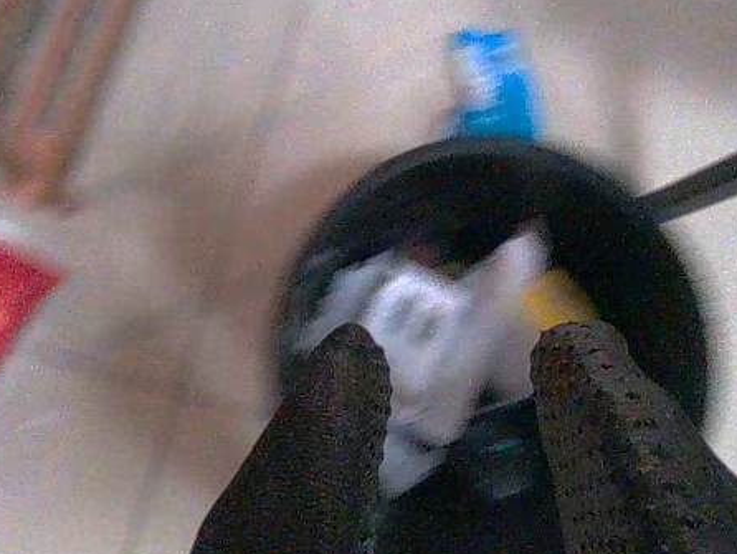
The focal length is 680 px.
Operator: Please tell me the depth of the spot at (261,472) as seen from the camera.
Robot: 6.8 cm.
Operator: Please determine how far apart the spot at (686,129) and the spot at (584,490) are.
Robot: 66.3 cm.
Operator: How far from the spot at (109,123) is the spot at (30,2)?
Robot: 10.9 cm.
Operator: The spot at (686,129) is how far from the camera?
Robot: 64.8 cm.
Operator: is the spot at (195,78) further away than 80 cm from cam
Robot: No.
Operator: Give me the range from the camera to the spot at (242,32).
Robot: 61.3 cm.
